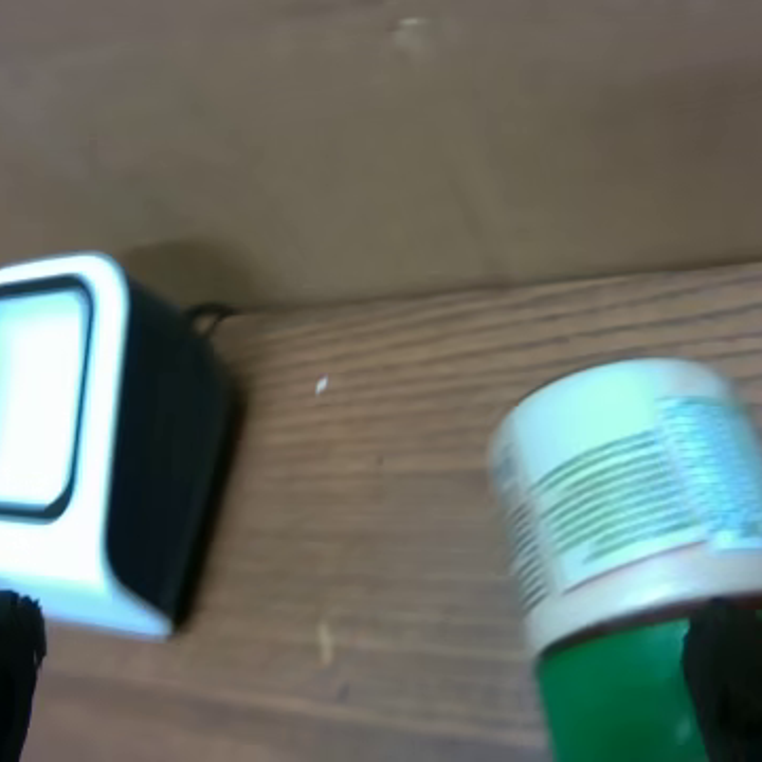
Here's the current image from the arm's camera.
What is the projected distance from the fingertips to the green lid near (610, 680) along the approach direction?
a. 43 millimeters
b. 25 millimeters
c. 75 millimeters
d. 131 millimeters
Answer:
b.
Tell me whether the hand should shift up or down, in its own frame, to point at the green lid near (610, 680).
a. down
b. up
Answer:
a.
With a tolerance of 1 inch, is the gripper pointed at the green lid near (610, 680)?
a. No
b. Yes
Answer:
a.
